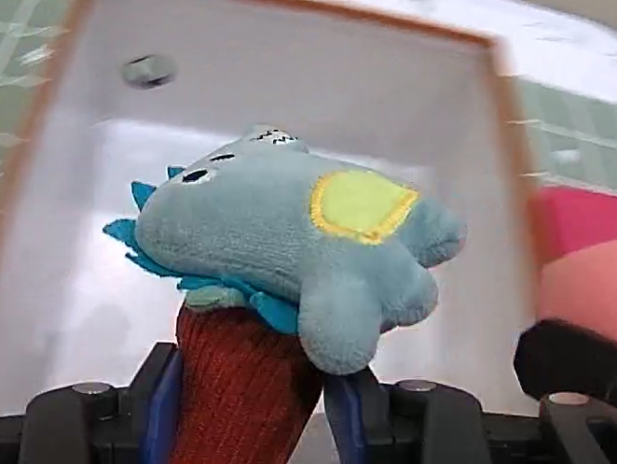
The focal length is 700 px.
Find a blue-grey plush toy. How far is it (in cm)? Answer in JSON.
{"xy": [311, 241], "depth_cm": 12.8}
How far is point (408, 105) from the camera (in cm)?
37.9
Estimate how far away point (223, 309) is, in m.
0.135
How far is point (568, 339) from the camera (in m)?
0.129
